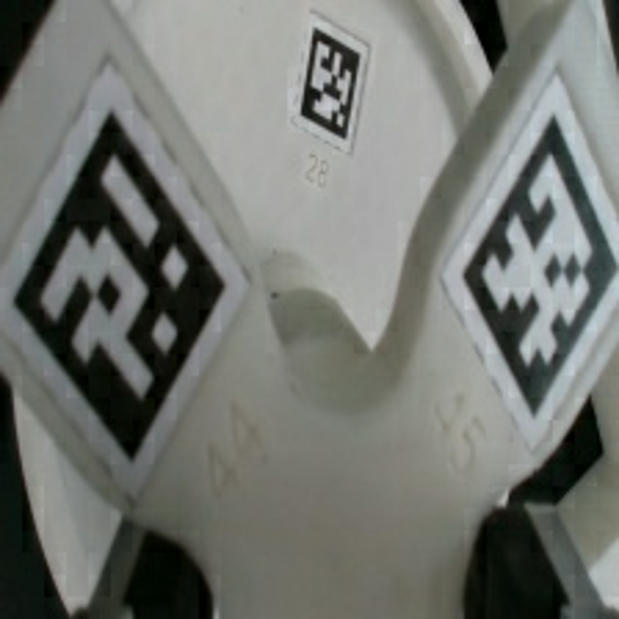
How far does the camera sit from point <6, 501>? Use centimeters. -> About 18.5 centimeters from the camera.
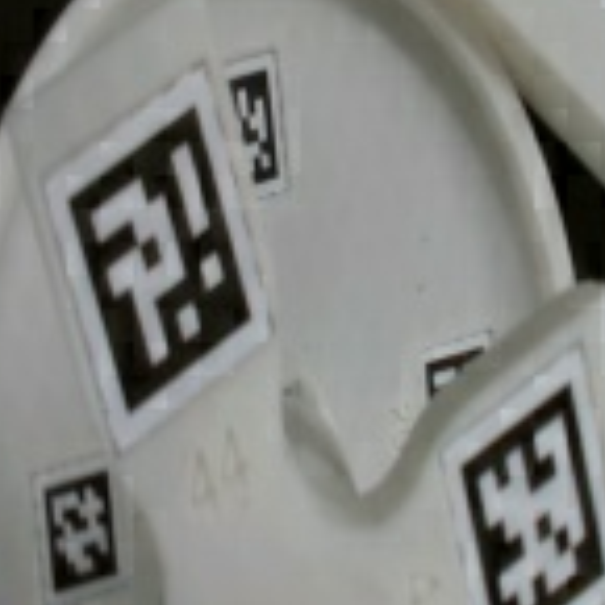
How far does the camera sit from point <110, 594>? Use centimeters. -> About 21.6 centimeters from the camera.
